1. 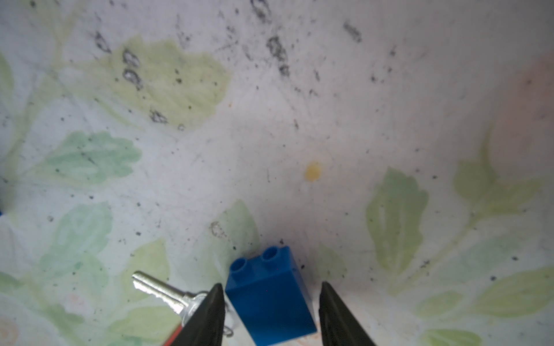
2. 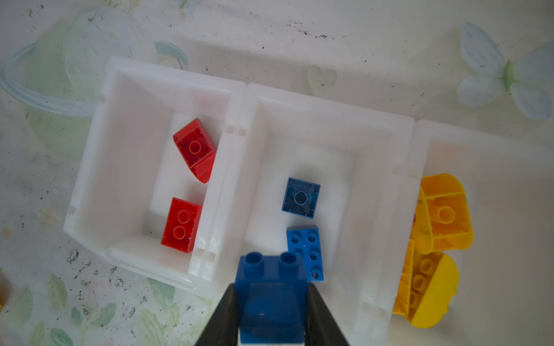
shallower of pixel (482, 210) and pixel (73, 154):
pixel (482, 210)
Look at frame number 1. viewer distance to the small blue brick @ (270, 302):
8.5 cm
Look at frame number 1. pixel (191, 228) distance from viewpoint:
9.3 cm
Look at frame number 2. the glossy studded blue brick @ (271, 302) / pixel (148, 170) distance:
20.3 cm
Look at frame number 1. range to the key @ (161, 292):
10.5 cm
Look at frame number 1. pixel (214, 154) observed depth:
8.1 cm
